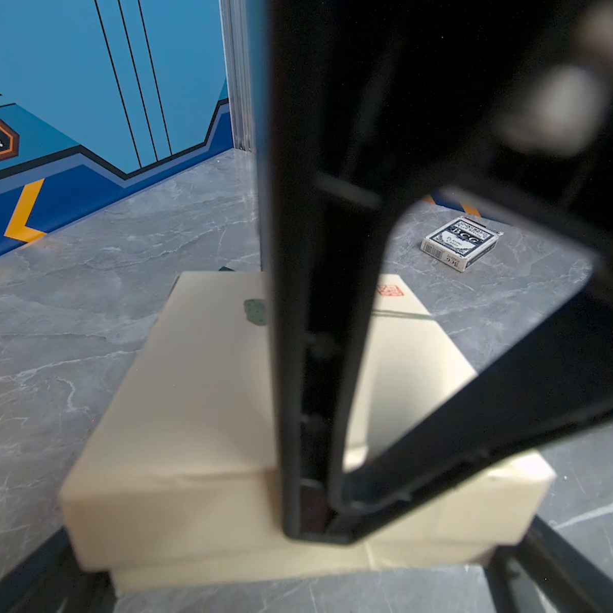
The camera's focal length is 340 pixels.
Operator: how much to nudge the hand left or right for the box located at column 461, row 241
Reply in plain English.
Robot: 8.4 inches to the right, more or less.
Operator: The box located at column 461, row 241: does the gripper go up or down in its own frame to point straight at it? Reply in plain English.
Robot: Move down.
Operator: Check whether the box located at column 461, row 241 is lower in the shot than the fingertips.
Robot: No.
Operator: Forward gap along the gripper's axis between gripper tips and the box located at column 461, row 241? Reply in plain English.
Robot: Roughly 15.4 inches ahead of the tips.
